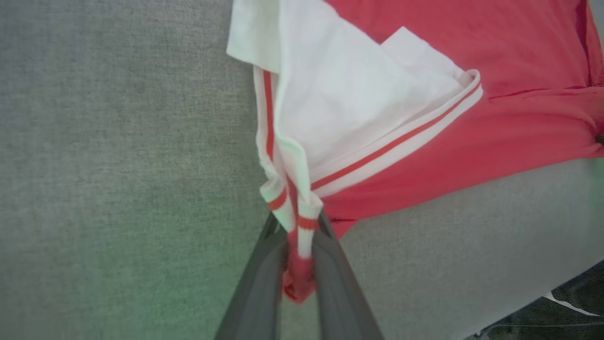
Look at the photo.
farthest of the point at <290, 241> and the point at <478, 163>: point at <478, 163>
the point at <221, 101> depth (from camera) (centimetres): 10.6
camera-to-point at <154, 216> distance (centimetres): 9.8
